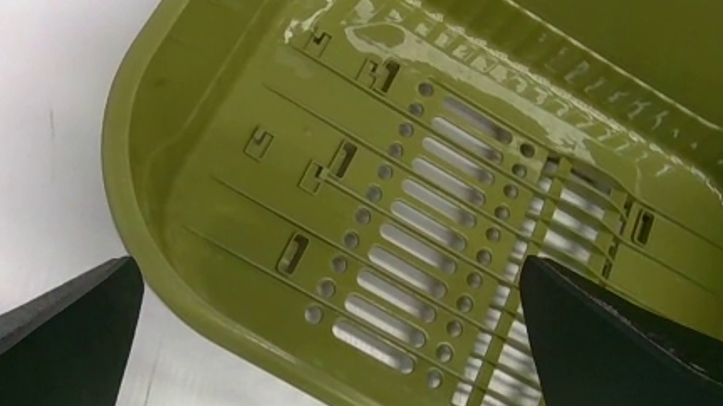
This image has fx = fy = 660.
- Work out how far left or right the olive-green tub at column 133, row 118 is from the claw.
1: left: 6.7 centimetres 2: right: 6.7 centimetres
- 1
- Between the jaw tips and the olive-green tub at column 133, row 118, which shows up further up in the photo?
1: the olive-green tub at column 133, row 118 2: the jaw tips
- 1
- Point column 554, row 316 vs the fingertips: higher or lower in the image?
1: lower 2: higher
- 1
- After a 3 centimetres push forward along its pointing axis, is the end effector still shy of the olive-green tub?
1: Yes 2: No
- 1
